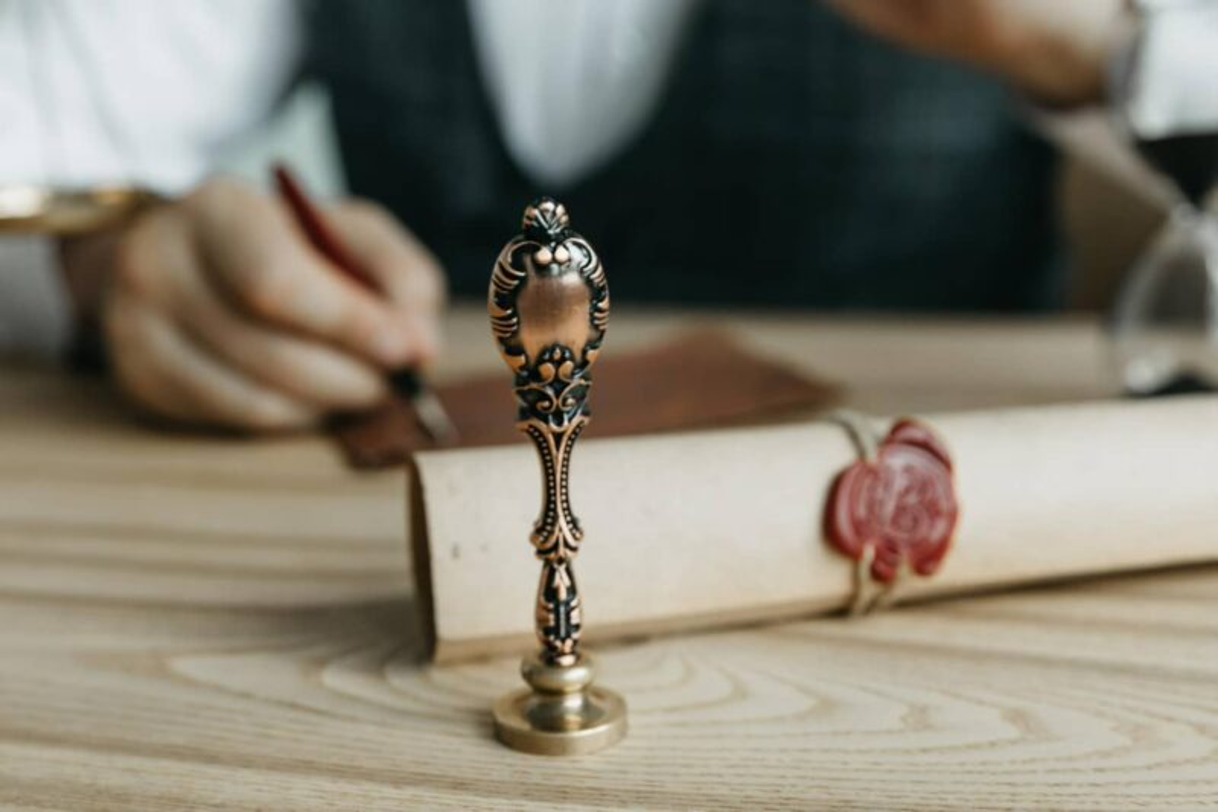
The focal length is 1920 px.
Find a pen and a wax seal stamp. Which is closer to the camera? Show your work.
Pen: at (355, 273), depth ≈ 59.4 cm
Wax seal stamp: at (551, 418), depth ≈ 33.7 cm
Depths: 33.7 < 59.4
Closer: wax seal stamp
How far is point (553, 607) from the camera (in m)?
0.35
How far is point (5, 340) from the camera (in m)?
0.75
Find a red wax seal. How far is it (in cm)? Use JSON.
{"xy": [895, 505], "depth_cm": 38.3}
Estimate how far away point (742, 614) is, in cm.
38.5
